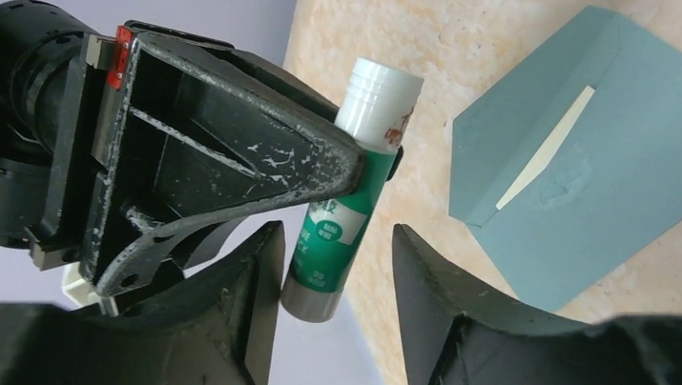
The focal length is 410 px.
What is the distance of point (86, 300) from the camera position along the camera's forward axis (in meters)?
0.187

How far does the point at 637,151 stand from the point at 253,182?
0.252m

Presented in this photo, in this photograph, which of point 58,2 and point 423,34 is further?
point 58,2

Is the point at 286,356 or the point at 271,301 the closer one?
the point at 271,301

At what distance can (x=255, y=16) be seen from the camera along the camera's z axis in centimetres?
72.8

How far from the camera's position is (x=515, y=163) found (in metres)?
0.343

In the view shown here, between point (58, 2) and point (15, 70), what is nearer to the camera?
point (15, 70)

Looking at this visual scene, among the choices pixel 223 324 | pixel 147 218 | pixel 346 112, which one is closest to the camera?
pixel 223 324

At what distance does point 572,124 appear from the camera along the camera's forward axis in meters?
0.291

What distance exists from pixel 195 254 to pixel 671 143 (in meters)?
0.271

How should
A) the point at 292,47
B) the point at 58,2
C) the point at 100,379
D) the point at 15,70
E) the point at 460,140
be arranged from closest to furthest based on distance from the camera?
the point at 100,379, the point at 15,70, the point at 460,140, the point at 58,2, the point at 292,47

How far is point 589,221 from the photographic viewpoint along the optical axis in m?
0.296

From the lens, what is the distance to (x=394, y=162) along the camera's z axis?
0.126m

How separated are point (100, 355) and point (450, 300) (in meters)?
0.061

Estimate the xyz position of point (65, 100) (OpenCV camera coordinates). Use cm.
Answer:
(-9.3, -3.1, 13.6)

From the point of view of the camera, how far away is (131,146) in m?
0.135

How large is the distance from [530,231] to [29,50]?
0.349 meters

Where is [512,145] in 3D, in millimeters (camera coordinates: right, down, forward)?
(143, -39, 342)

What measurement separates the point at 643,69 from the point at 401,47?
24.7 cm

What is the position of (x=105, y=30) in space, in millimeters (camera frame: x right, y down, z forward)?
(-379, -260, 646)

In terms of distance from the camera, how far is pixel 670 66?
9.18 inches

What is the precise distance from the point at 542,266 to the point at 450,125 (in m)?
0.153

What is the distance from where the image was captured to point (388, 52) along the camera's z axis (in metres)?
0.470
